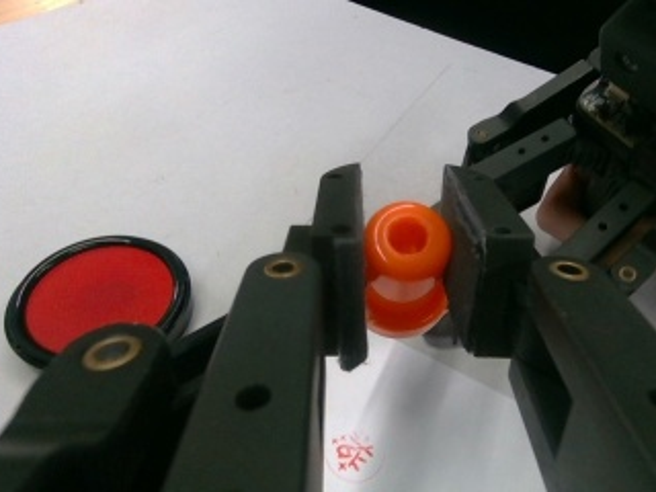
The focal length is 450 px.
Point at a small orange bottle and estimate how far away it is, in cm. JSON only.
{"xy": [408, 240], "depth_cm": 10.2}
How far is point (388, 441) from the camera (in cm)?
17.7
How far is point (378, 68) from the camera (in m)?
0.383
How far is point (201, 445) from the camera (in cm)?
4.4
